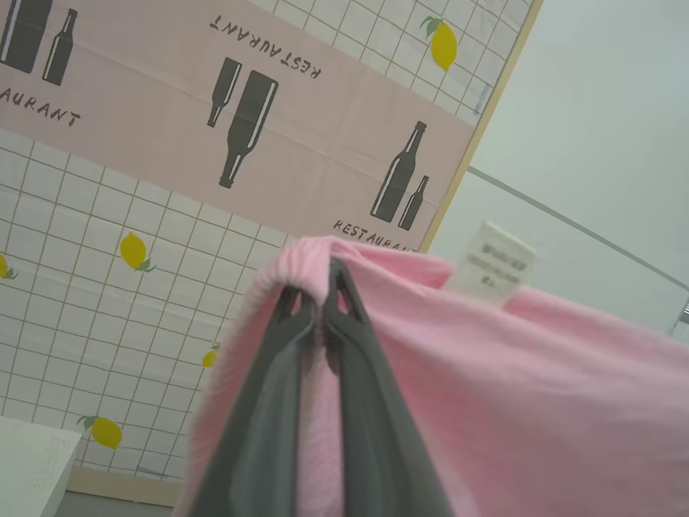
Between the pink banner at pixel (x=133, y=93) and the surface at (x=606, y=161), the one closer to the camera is the pink banner at pixel (x=133, y=93).
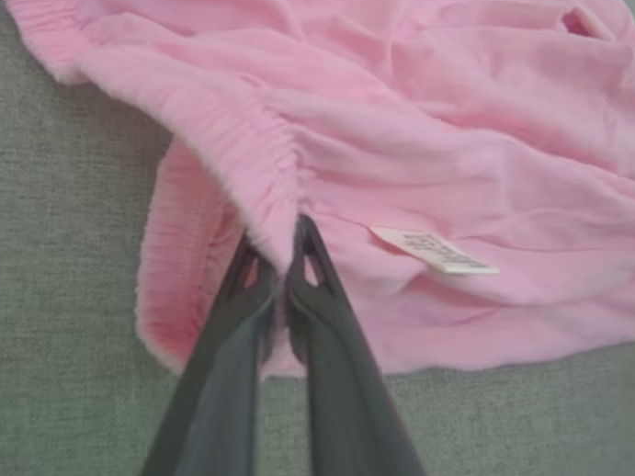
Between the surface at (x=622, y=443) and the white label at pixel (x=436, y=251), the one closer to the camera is the white label at pixel (x=436, y=251).
